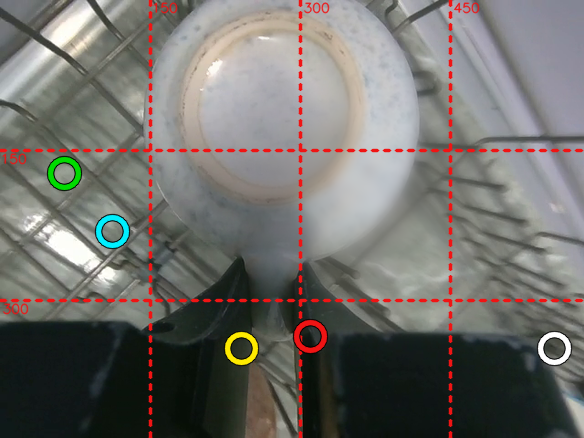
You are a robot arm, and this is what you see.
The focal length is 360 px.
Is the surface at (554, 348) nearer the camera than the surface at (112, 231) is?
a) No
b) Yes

a

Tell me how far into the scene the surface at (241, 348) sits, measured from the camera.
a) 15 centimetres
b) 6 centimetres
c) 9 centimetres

c

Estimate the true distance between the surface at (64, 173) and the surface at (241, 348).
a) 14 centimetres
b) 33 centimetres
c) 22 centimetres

c

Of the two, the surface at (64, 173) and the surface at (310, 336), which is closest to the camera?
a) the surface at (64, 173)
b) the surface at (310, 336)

b

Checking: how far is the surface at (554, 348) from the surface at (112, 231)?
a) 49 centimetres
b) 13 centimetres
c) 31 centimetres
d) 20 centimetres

a

